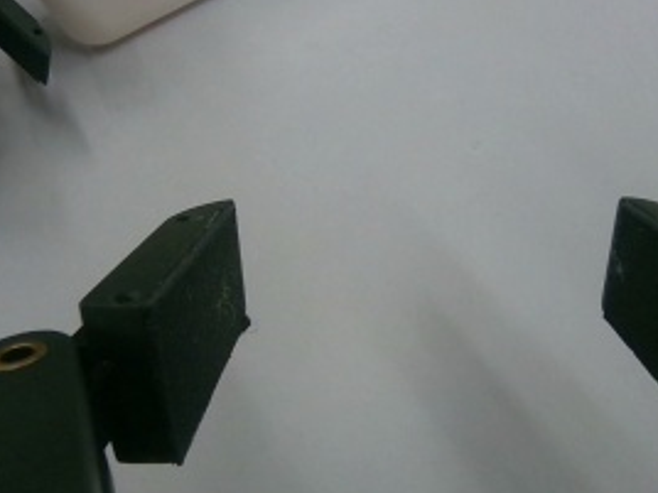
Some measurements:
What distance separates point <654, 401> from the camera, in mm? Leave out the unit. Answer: 141
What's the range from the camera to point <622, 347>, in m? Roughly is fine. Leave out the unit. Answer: 0.15
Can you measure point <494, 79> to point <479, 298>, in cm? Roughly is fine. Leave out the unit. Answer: 11
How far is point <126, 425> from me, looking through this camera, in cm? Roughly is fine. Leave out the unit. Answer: 8
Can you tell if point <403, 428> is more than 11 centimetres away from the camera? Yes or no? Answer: Yes
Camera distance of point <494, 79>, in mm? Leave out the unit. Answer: 226
